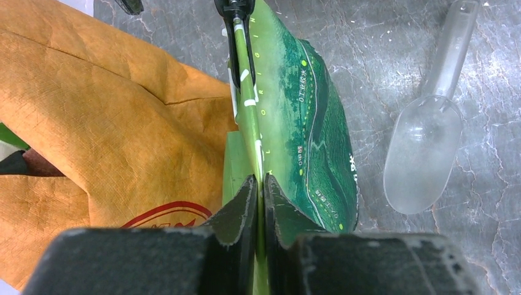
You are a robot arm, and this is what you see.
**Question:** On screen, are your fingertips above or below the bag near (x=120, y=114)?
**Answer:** below

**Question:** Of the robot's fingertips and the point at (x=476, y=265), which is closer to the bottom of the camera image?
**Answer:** the point at (x=476, y=265)

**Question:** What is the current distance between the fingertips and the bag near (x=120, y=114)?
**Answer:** 134 mm

